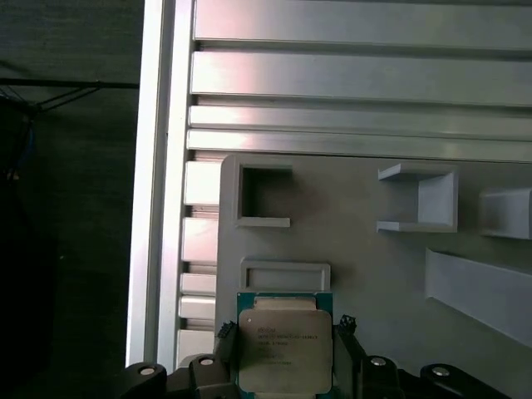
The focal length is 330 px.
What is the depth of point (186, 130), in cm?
23.8
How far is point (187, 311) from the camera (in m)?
0.234
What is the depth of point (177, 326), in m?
0.235
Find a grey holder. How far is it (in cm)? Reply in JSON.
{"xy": [436, 180], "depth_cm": 19.8}
